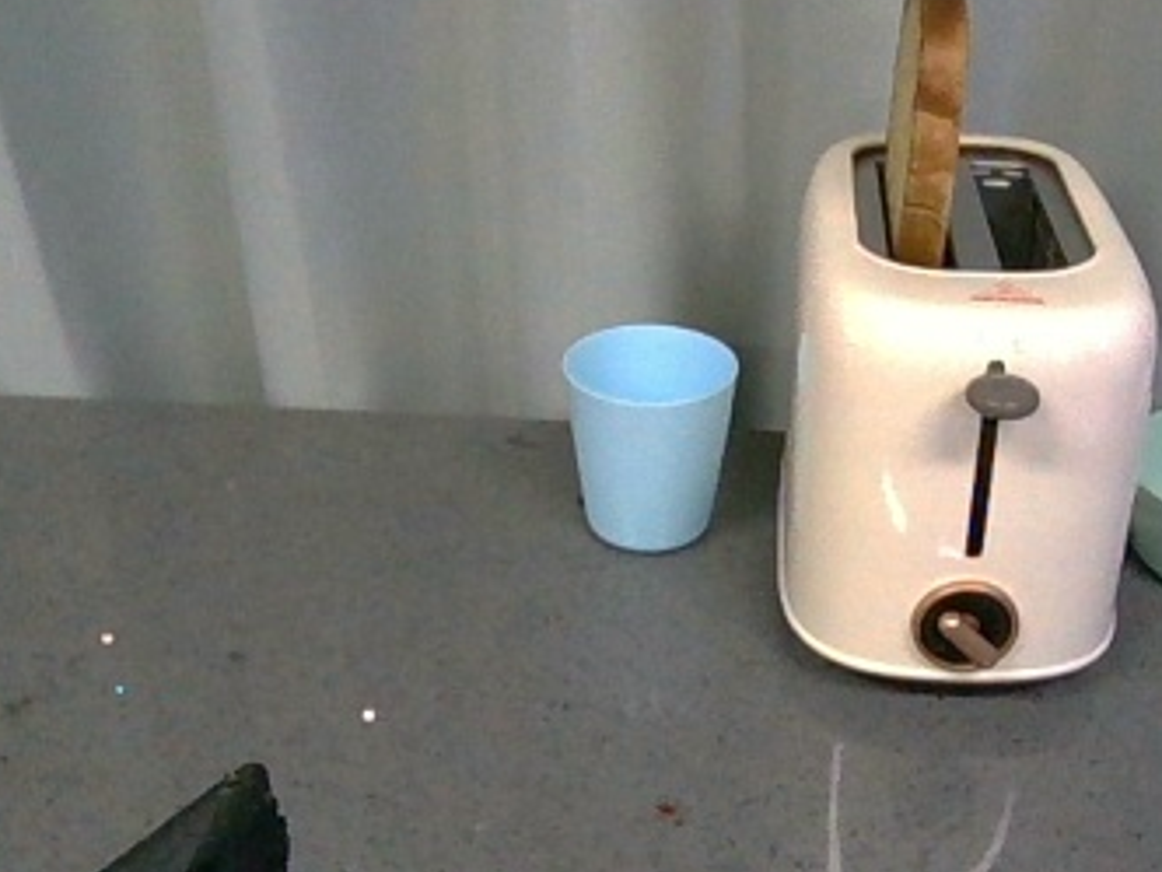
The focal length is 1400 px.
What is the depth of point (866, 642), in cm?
54.6
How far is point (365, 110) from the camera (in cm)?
68.5
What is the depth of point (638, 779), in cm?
51.8
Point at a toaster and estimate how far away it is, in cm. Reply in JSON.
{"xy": [967, 414], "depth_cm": 48.5}
